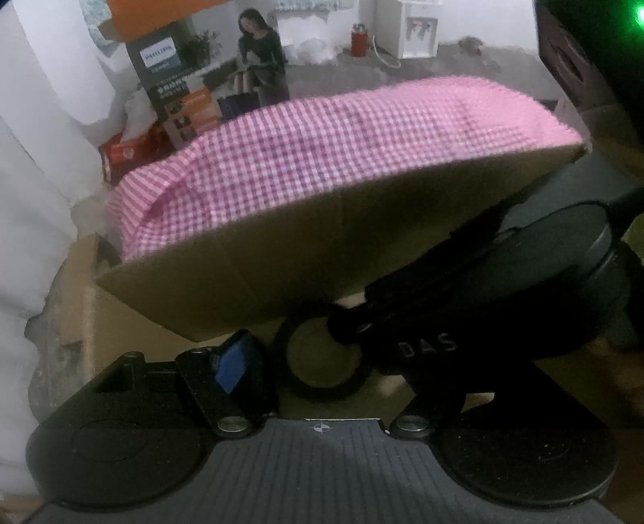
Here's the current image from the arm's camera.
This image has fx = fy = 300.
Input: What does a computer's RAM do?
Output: RAM temporarily holds the data and programs that the computer is currently using.
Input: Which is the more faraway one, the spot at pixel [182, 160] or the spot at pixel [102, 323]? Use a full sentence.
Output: Comparing the spot at pixel [182, 160] with the spot at pixel [102, 323], the object at greater depth is the spot at pixel [182, 160].
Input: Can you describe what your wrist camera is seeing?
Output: Black gripper parts are over an open cardboard box holding a black ring-shaped object, with a pink and white checked cloth draped over the box's far side and some clutter on the floor behind it.
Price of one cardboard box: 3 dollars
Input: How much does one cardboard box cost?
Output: One cardboard box costs 3 dollars.
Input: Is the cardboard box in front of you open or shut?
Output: Open
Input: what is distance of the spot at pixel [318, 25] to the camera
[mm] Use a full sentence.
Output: Looking through the camera, the spot at pixel [318, 25] is about 1128 mm away.
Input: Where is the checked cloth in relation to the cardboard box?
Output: The checked cloth is draped over the far side of the cardboard box.
